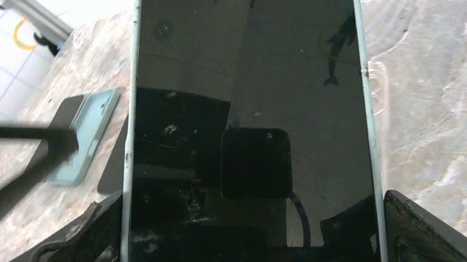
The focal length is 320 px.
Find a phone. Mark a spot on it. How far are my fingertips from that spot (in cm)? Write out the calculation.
Where the fingertips would meet: pixel (257, 208), depth ≈ 9.5 cm
Phone: pixel (253, 185), depth ≈ 8.9 cm
Forward = object depth − fingertip depth = 8.9 − 9.5 = -0.6 cm
Right of the fingertips ≈ -0.1 cm
Down from the fingertips ≈ -0.9 cm
Total distance = √(forward² + right² + down²) = √((-0.6)² + (-0.1)² + (-0.9)²) = 1.1 cm
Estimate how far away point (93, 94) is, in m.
0.520
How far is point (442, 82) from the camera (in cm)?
25.2
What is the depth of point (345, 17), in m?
0.102
